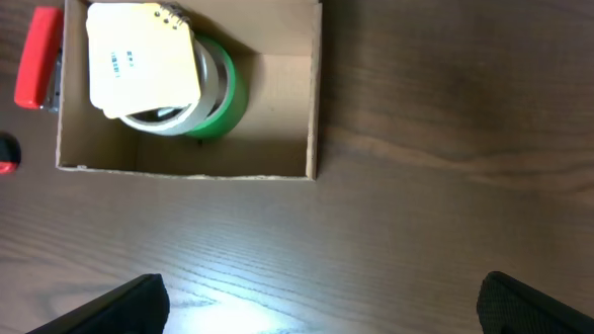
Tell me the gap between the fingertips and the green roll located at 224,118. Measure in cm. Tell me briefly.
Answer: Distance is 24.0 cm.
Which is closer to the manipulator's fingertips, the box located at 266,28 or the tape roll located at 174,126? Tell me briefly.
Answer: My pick is the tape roll.
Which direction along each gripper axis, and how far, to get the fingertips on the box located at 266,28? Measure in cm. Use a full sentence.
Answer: Shift 4.9 cm to the left, 7.2 cm up and 24.4 cm forward.
